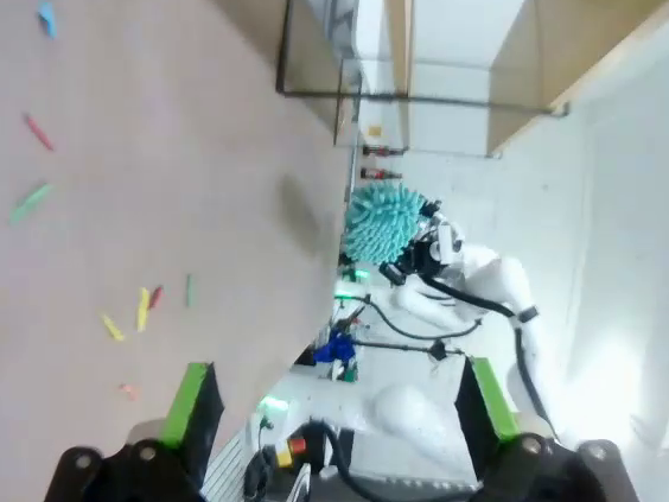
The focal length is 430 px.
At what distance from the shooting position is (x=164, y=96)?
274mm

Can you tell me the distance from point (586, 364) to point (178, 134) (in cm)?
257.4

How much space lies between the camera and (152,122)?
0.873 ft

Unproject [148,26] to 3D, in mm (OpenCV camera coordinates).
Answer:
(-123, -149, 240)

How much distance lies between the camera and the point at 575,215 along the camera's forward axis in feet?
8.213

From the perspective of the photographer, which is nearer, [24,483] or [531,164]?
[24,483]

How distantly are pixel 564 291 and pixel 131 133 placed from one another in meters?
2.782

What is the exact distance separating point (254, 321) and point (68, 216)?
1.081 ft

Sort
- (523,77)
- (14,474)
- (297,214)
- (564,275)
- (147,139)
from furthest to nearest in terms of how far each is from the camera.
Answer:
1. (564,275)
2. (297,214)
3. (523,77)
4. (147,139)
5. (14,474)

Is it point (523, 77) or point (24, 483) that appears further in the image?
point (523, 77)

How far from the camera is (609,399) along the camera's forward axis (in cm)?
186.5

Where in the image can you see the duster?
[382, 220]

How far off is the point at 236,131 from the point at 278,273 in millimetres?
239

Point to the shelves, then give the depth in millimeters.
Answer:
[451, 72], 1921 millimeters

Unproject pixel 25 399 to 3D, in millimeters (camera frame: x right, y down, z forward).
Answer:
(-153, 73, 166)

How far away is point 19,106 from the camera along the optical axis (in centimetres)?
15.2

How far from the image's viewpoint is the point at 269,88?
19.05 inches

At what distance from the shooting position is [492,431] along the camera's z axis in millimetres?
99

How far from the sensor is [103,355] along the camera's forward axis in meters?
0.233
